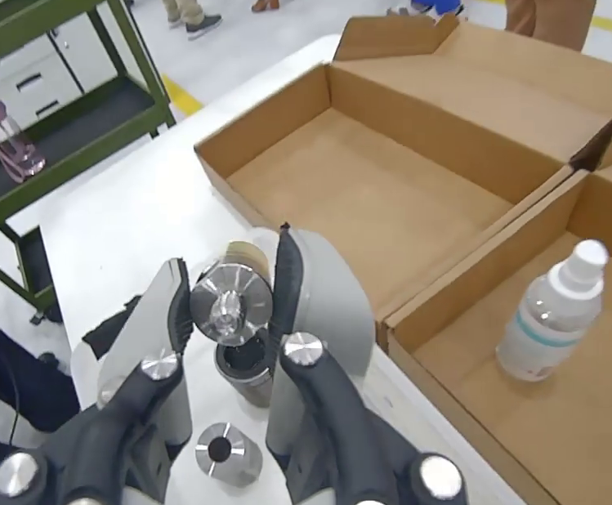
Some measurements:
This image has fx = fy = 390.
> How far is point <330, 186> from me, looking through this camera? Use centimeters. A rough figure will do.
47 cm
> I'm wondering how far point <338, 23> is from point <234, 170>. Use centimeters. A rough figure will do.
198 cm
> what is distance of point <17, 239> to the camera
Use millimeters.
1230 mm
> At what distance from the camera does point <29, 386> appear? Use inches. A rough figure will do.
31 in
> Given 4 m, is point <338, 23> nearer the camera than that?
yep
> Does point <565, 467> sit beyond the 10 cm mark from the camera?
yep
